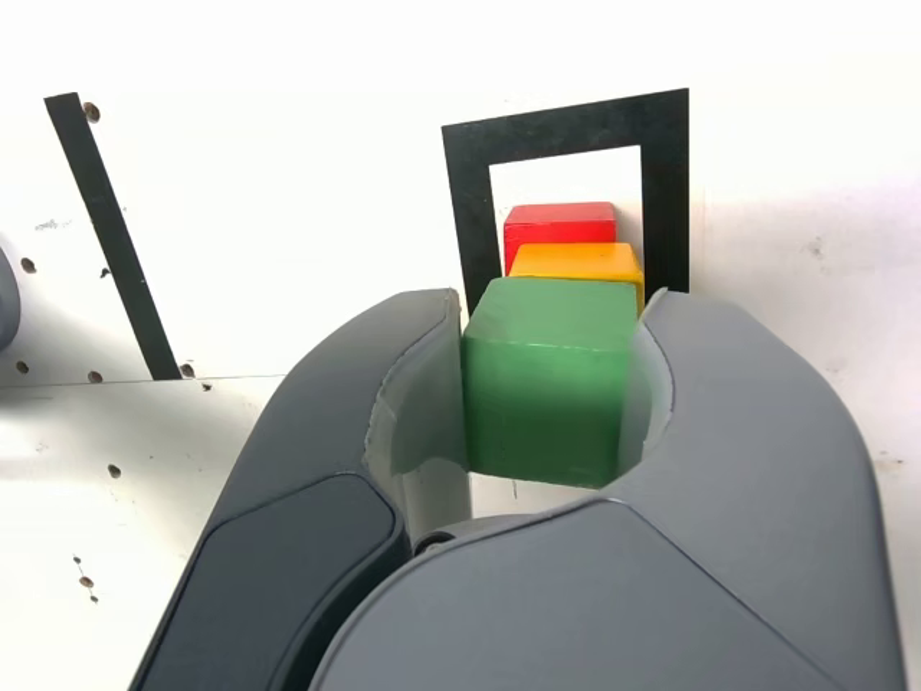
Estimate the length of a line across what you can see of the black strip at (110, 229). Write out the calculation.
Real span ≈ 14.9 cm
Edge pixels: (60, 95), (166, 379)
Span in the image = √((166 - 60)² + (379 - 95)²) = 303 px
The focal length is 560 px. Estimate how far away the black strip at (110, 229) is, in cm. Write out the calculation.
Depth = focal length × real span / span in the image = 560 × 14.9 / 303 = 27.5 cm
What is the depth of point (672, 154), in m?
0.219
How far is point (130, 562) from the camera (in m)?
0.385
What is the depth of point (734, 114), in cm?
21.0
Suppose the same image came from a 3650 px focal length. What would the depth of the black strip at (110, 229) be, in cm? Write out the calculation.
Depth = focal length × real span / span in the image = 3650 × 14.9 / 303 = 179.5 cm
